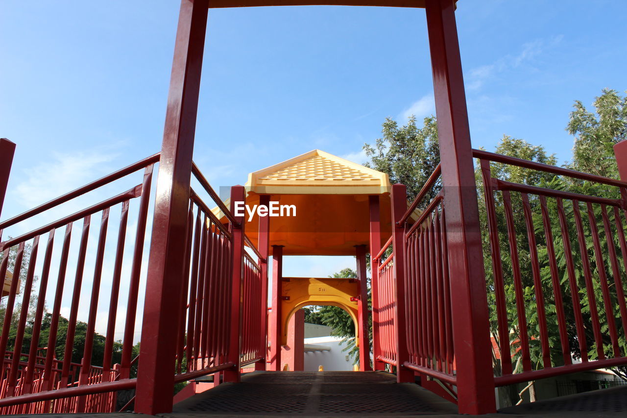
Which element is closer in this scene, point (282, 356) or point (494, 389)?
point (494, 389)

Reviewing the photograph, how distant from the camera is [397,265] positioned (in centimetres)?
351

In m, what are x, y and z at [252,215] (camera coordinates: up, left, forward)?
(-0.12, 1.05, 7.64)

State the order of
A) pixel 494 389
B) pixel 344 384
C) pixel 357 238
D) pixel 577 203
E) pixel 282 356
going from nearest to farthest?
pixel 494 389 < pixel 577 203 < pixel 344 384 < pixel 357 238 < pixel 282 356

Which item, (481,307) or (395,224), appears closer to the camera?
(481,307)

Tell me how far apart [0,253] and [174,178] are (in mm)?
1466

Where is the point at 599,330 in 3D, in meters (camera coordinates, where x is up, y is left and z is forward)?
(-0.63, -1.48, 2.30)

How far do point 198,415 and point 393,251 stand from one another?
7.37 ft

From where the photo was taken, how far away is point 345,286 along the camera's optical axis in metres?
8.23

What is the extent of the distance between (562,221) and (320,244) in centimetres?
688

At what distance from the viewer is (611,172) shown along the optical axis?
12461mm

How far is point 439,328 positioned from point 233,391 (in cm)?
133

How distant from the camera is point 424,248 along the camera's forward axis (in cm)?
261

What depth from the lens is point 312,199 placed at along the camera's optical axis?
24.0ft

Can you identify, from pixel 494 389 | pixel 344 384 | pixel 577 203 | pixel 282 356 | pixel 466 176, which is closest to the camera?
pixel 494 389

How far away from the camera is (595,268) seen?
9.85m

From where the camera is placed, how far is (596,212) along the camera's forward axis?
969 cm

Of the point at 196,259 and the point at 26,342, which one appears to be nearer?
the point at 196,259

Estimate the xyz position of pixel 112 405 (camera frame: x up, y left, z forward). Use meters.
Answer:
(-3.52, 3.60, 7.97)

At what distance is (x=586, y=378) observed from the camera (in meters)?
15.5

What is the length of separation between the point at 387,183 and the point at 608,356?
7795mm

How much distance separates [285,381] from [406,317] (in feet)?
3.62

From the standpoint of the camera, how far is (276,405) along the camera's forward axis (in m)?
2.21
